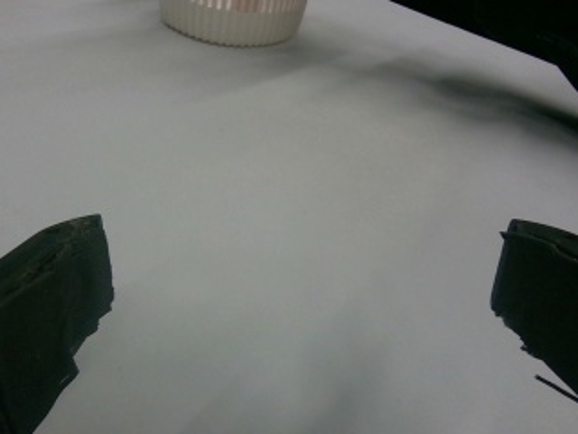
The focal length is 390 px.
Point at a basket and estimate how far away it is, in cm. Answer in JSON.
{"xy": [233, 20], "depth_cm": 33.7}
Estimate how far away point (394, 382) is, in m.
0.152
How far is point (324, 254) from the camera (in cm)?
19.4
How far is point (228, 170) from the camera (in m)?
0.226
